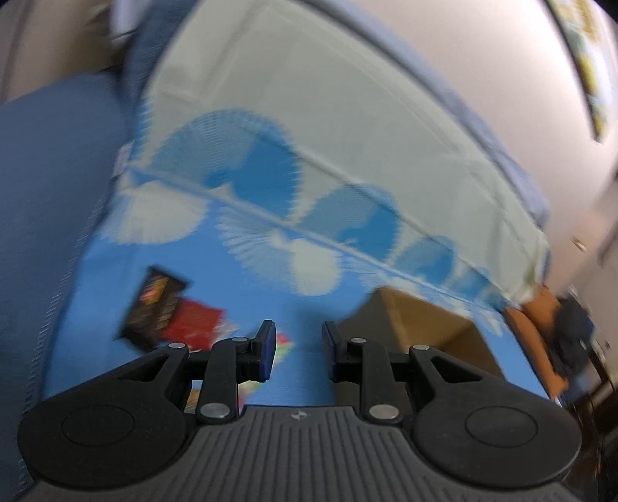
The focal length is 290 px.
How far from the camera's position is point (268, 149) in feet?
1.560

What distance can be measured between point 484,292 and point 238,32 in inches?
45.57

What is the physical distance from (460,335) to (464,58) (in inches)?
29.60

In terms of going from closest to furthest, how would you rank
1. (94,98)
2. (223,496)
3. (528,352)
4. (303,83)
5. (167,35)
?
1. (223,496)
2. (94,98)
3. (167,35)
4. (303,83)
5. (528,352)

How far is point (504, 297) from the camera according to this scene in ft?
3.507

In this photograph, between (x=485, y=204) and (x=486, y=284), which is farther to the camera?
(x=486, y=284)

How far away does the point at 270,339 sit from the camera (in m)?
0.119

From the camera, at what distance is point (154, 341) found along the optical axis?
0.263 meters

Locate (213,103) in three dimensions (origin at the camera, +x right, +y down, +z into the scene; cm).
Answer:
(-14.3, -25.1, 40.1)

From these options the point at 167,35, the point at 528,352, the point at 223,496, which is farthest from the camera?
the point at 528,352

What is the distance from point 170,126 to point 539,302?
1.634m

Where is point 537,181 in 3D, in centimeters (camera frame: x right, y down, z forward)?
(106.4, -34.9, 93.7)

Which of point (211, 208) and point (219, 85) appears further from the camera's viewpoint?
point (211, 208)

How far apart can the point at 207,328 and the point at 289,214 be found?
304mm

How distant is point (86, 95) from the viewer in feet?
0.839

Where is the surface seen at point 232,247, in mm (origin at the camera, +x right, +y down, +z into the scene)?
(-117, -19, 476)

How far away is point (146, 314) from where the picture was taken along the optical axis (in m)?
0.277

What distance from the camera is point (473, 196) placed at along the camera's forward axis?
27.58 inches

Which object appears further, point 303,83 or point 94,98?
point 303,83

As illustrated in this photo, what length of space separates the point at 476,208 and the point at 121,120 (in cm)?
88.1

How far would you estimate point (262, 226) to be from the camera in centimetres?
53.5

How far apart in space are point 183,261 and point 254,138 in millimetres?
237

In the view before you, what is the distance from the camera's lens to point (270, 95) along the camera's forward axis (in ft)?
1.403
